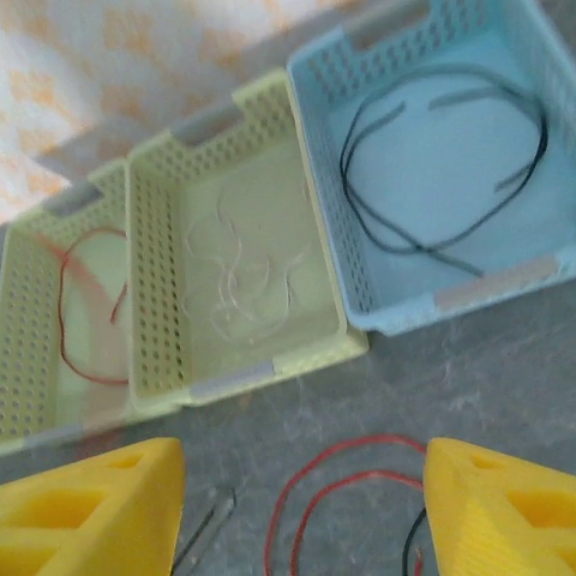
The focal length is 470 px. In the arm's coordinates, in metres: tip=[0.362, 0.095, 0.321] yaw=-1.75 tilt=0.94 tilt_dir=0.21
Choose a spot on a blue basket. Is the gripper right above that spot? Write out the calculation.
Blue basket: at (427, 173)
Going straight down, the gripper lands at: (496, 469)
Offset right in the image ≈ -0.021 m
Offset up in the image ≈ 0.263 m
Image right, in the arm's axes = (cos(yaw), sin(yaw)) = (cos(-1.75), sin(-1.75)) = (-0.178, -0.984)
Image up, in the arm's axes = (-sin(yaw), cos(yaw)) = (0.984, -0.178)
Move = offset right × image right + offset up × image up = -0.021 × (-0.178, -0.984) + 0.263 × (0.984, -0.178) = (0.263, -0.026) m
Target = tip + move = (0.362, 0.095) + (0.263, -0.026) = (0.625, 0.069) m
Distance to move = √(0.263² + (-0.026)²) = 0.264 m
Lined up (within 0.02 m)? 0.264 ≥ 0.02, so no
